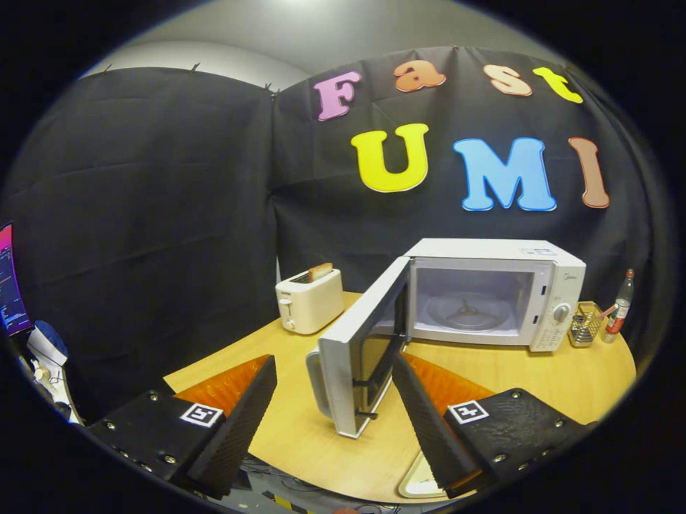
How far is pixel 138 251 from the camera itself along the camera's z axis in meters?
0.56

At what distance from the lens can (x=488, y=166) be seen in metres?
0.63

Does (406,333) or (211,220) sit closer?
(406,333)

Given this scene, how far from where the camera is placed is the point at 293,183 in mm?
1021

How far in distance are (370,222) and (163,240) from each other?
0.78 metres

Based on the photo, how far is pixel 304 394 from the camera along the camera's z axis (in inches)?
14.83

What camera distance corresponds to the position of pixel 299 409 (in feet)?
1.09

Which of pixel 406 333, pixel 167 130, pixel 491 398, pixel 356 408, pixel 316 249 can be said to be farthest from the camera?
pixel 316 249

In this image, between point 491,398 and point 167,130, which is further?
point 167,130

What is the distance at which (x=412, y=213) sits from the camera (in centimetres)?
81.4

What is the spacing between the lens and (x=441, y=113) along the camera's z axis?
661mm

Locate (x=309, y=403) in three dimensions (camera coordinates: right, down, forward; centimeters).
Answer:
(-6.1, 31.1, 34.9)

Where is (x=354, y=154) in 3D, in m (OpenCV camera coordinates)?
(0.048, -0.483, 0.876)

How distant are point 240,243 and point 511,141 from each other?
1.14 metres

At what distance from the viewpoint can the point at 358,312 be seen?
0.810 feet

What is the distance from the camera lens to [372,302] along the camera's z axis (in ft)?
0.90

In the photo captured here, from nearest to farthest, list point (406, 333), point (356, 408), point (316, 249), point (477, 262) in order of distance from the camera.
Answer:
point (356, 408)
point (477, 262)
point (406, 333)
point (316, 249)

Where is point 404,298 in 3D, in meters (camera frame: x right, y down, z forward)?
(0.123, 0.094, 0.453)

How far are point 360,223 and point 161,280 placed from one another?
79.5 centimetres

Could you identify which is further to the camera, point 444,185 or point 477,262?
point 444,185

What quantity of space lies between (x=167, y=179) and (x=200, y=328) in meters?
0.66

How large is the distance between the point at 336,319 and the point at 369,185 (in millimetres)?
583

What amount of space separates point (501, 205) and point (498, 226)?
8.3 cm
